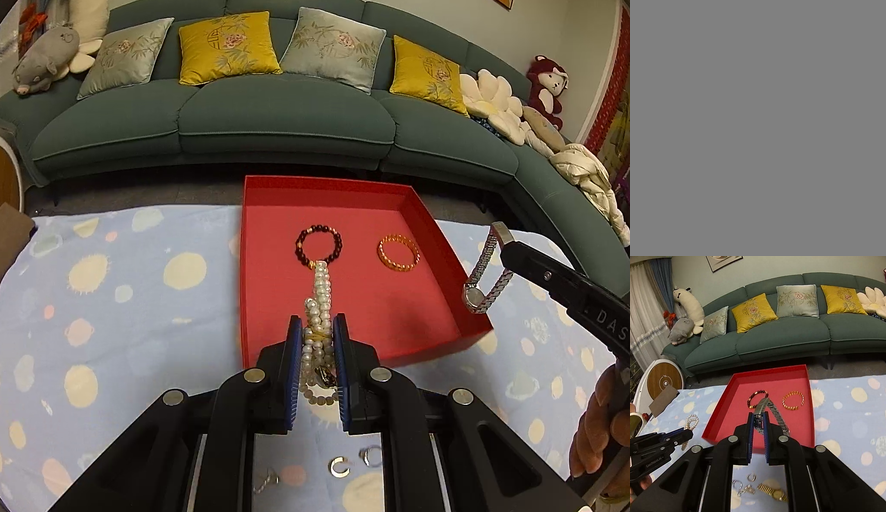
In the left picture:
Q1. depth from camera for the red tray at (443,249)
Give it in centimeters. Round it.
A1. 30 cm

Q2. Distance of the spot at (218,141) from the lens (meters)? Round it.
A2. 0.71 m

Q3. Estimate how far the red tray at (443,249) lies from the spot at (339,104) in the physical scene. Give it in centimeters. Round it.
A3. 69 cm

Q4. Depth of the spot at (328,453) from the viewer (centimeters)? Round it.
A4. 17 cm

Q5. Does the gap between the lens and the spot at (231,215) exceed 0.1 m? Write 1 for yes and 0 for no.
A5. 1

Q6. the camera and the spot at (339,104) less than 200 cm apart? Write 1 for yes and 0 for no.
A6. 1

